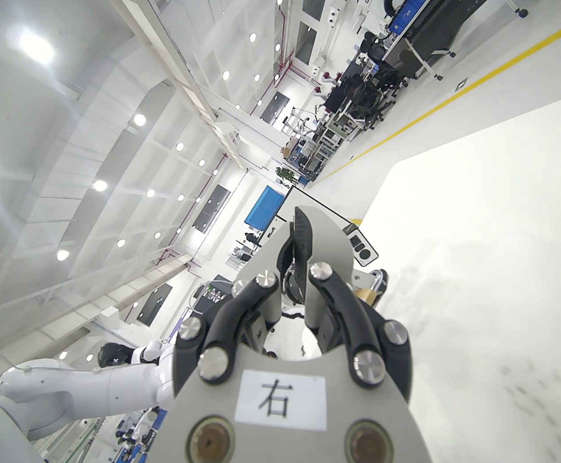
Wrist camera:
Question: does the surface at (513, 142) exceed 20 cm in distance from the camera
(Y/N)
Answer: Y

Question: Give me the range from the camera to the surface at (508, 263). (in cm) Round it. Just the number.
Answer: 22

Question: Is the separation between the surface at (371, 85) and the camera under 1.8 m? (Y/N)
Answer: N

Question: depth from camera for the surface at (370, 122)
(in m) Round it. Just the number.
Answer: 4.47

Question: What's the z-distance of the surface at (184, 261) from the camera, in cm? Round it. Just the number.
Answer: 626

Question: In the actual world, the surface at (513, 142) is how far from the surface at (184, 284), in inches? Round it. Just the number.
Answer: 266

